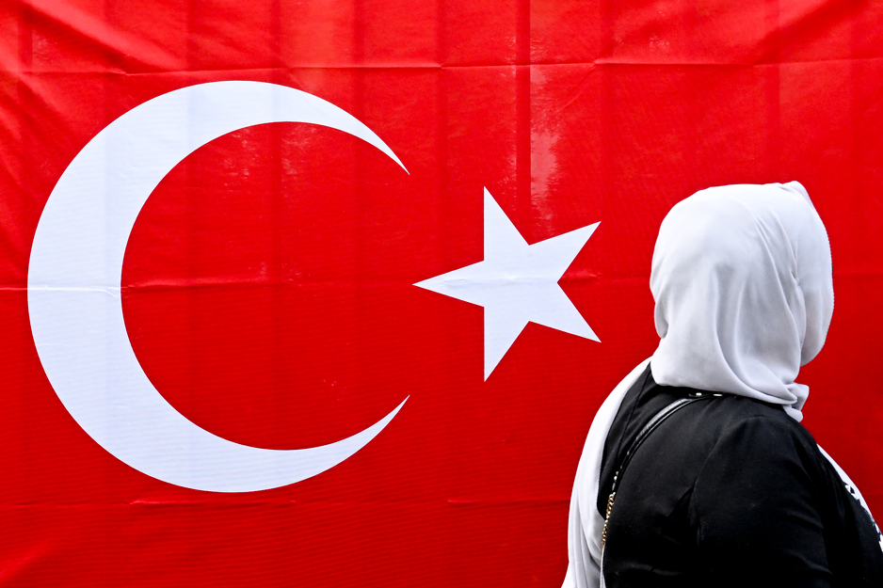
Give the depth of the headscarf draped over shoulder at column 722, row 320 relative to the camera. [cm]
Roughly 124.8 cm from the viewpoint.
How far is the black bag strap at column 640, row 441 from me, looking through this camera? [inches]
50.5 in.
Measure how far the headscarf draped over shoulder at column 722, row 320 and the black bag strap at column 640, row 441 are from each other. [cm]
roughly 19.4 cm
